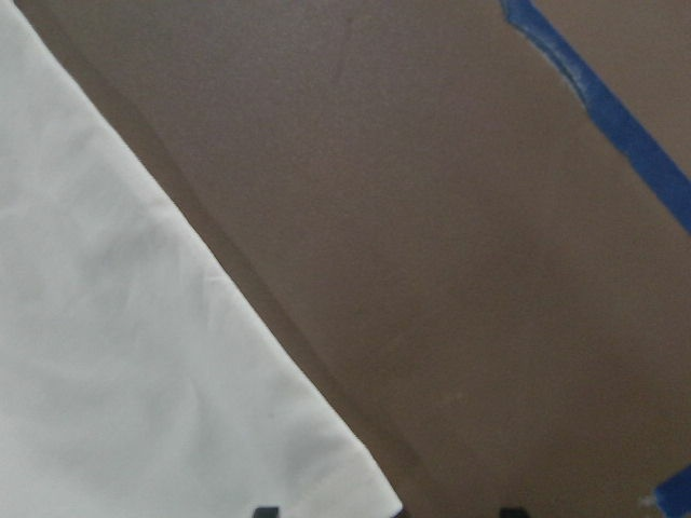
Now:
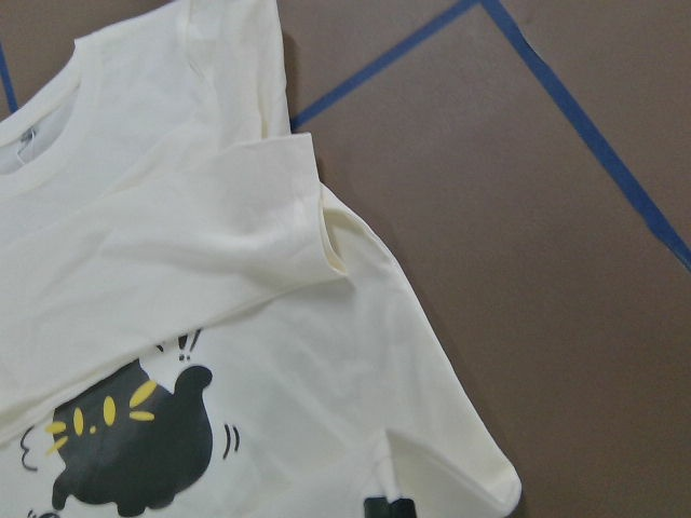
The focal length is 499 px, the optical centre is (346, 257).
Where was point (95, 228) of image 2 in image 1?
out of view
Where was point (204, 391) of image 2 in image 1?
out of view
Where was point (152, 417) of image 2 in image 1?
out of view
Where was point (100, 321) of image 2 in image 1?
out of view
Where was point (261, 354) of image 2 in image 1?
out of view
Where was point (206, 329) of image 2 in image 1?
out of view
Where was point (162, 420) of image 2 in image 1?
out of view
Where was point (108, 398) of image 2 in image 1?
out of view
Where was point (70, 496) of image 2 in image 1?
out of view
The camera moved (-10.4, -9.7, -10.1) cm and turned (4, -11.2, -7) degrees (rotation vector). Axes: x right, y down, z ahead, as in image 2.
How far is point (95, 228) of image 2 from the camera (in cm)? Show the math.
Same point in image 1: out of view, so can't triangulate
Depth by eye ≈ 38.2 cm
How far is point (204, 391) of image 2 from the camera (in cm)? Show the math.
Same point in image 1: out of view, so can't triangulate
Depth by eye ≈ 33.4 cm
